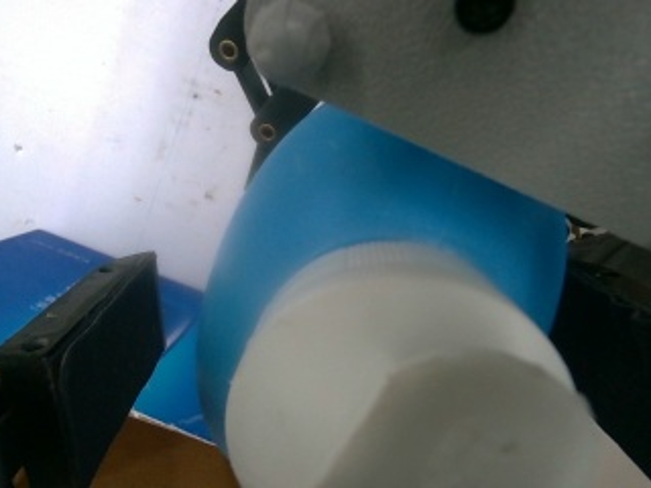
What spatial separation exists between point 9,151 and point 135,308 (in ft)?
1.063

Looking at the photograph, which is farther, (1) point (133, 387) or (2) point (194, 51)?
(2) point (194, 51)

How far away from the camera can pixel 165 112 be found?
33.2cm

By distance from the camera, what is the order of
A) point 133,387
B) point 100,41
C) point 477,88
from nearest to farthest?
point 477,88 → point 133,387 → point 100,41

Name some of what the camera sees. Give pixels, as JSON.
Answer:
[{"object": "white cap", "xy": [401, 375]}]

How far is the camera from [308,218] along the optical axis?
0.088 meters

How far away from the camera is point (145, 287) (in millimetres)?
109

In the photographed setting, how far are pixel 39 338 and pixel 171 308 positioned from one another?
25.3 centimetres

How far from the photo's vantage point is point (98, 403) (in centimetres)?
8.7

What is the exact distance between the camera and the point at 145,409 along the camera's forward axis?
21.6 centimetres

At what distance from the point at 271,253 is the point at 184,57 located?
0.287 m

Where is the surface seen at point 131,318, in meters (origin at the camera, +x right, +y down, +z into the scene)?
(-0.046, 0.018, 0.102)

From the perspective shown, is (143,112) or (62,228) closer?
(143,112)

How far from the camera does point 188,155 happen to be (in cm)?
34.0

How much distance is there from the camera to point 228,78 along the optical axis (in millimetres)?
327

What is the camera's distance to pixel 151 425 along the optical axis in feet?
1.091

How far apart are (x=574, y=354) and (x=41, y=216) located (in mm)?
385

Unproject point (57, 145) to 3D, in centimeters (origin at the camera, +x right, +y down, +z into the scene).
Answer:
(-21.1, -7.8, 33.6)
